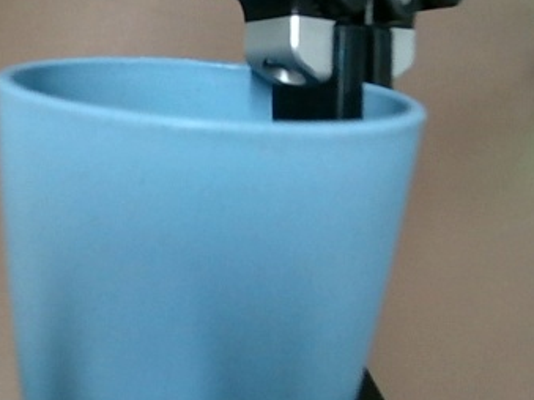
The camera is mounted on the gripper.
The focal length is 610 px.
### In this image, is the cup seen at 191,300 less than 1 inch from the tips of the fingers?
No

